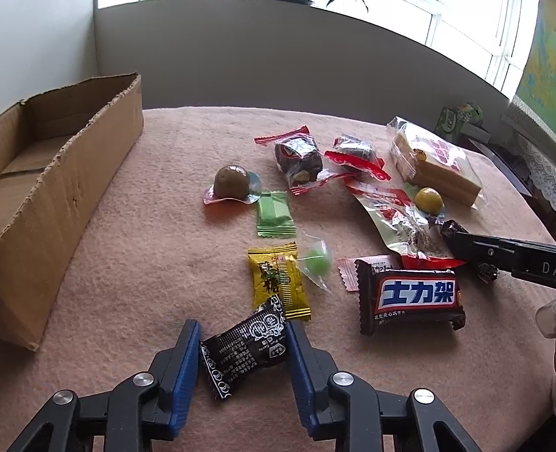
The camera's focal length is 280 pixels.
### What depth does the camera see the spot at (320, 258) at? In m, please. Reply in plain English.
From where the picture was taken, the spot at (320, 258) is about 0.138 m away.

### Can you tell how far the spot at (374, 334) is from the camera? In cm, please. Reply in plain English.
Looking through the camera, the spot at (374, 334) is about 12.7 cm away.

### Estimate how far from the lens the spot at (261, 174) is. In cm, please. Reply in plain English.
In camera coordinates, the spot at (261, 174) has a depth of 21.6 cm.

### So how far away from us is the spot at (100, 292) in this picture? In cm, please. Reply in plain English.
The spot at (100, 292) lies at roughly 11.5 cm from the camera.

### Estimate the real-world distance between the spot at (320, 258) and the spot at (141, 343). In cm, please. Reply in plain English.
The distance from the spot at (320, 258) to the spot at (141, 343) is 9.5 cm.

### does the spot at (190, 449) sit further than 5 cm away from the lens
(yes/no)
Yes.

